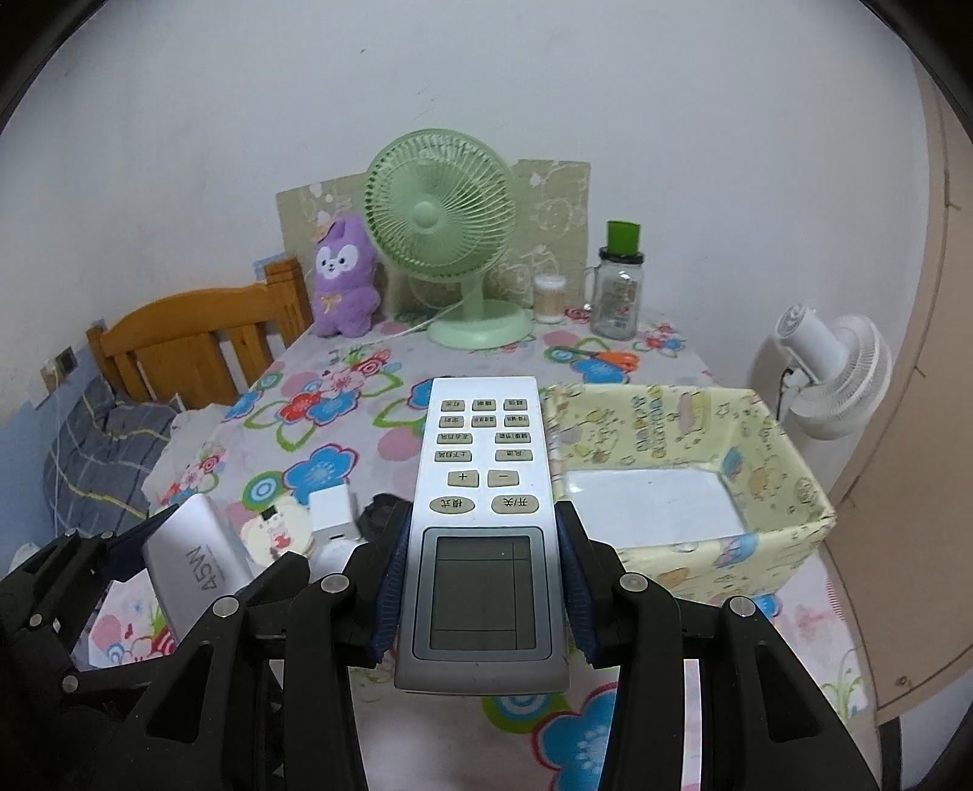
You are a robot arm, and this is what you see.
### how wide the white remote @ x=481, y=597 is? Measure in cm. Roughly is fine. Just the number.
4

